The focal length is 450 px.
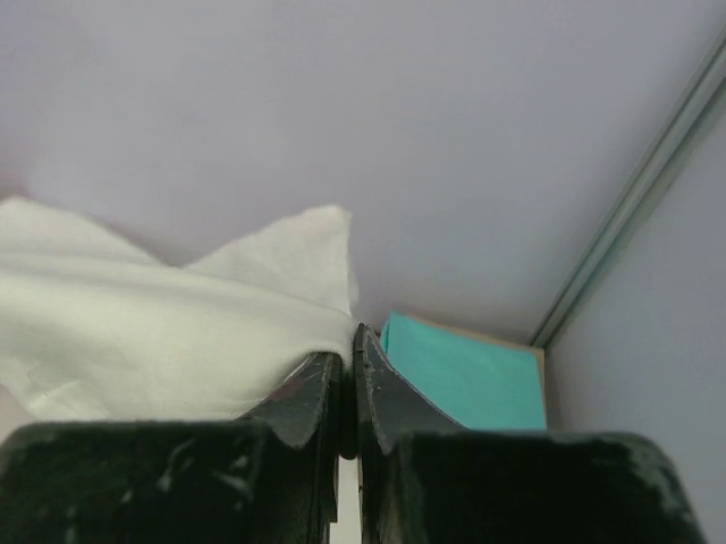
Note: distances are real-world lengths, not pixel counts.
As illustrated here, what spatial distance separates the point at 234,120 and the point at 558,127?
0.376 meters

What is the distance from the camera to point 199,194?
617 millimetres

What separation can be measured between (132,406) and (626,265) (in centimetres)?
57.8

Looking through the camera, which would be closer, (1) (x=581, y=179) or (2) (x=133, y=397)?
(2) (x=133, y=397)

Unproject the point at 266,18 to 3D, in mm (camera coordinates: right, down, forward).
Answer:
(-98, -259, 444)

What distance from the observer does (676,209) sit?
478mm

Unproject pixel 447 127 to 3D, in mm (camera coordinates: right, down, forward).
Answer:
(97, -170, 508)

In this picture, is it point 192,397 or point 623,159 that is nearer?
point 192,397

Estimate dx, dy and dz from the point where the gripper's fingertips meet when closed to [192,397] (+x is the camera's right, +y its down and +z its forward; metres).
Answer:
(-0.055, 0.021, 0.002)

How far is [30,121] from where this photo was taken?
56.2cm

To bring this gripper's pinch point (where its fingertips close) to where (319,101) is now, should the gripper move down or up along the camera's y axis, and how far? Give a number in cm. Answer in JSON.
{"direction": "up", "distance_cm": 21.8}

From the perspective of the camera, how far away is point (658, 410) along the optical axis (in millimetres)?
466

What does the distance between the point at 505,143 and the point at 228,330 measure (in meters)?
0.455

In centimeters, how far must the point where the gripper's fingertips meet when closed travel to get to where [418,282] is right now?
55.9

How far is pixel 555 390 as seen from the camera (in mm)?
706

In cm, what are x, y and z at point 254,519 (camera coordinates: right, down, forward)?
(-0.8, 1.7, 3.1)

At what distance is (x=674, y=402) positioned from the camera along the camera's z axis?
445mm

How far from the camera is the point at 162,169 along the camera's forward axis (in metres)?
0.594

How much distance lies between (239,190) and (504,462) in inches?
24.21

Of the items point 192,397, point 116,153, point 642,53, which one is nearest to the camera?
point 192,397

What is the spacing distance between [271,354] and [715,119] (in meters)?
0.530

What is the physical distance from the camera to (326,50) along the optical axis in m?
0.460

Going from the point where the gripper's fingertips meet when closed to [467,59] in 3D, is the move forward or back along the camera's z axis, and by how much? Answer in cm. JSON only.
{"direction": "forward", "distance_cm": 30.3}

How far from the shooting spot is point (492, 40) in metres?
0.436

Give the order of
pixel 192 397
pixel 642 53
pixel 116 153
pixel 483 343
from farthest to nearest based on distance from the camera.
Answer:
pixel 483 343
pixel 116 153
pixel 642 53
pixel 192 397

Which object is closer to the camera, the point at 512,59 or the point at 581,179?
the point at 512,59

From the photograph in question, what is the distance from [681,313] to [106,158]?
71.4 centimetres
